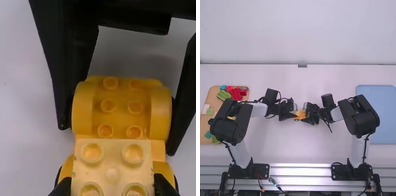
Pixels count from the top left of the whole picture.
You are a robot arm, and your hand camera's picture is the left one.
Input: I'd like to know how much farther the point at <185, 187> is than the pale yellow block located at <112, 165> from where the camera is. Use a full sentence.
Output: How much farther the point at <185, 187> is than the pale yellow block located at <112, 165> from the camera: 4.0 centimeters.
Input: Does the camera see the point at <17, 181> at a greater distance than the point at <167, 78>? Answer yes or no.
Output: no
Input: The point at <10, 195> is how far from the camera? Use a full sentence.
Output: The point at <10, 195> appears at a camera distance of 13.4 centimeters.
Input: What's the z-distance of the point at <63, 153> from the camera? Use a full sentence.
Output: In this image, the depth of the point at <63, 153> is roughly 14.4 centimeters.
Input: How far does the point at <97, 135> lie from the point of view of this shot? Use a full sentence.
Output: The point at <97, 135> has a depth from the camera of 12.7 centimeters.
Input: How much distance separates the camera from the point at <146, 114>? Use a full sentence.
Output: The z-distance from the camera to the point at <146, 114> is 12.8 centimeters.
